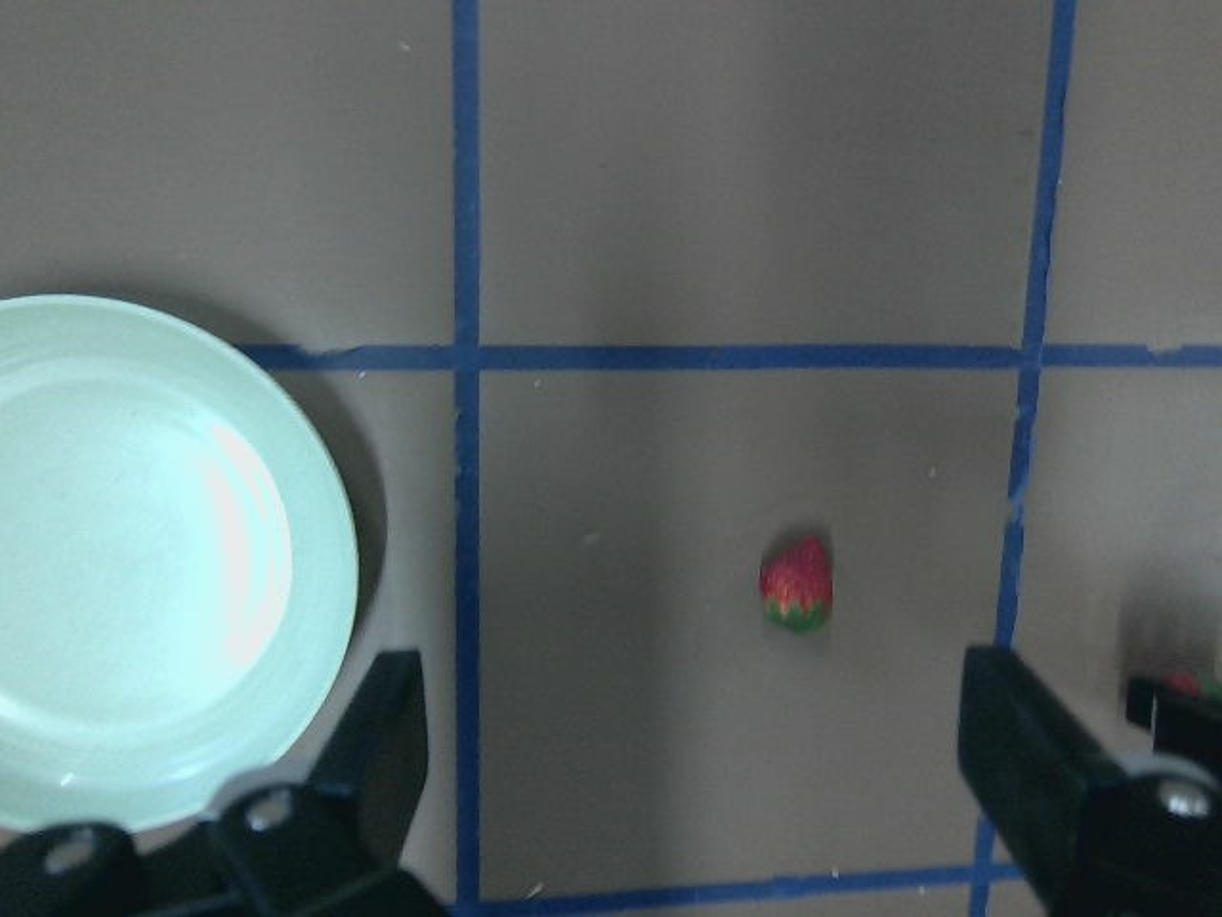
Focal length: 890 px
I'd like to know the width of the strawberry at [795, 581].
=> 2.8 cm
